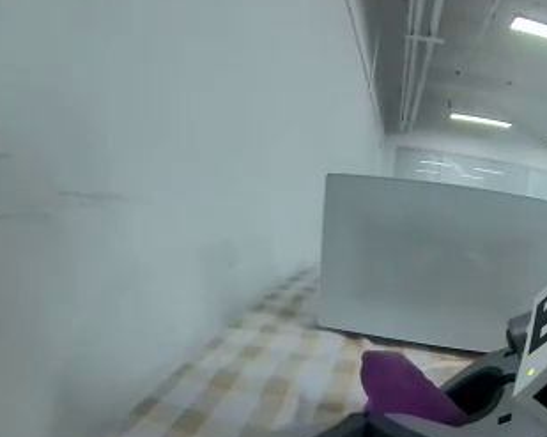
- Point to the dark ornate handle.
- not in the image
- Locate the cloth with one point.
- 402,383
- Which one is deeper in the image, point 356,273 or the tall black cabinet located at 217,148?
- tall black cabinet not found
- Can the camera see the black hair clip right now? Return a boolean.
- false
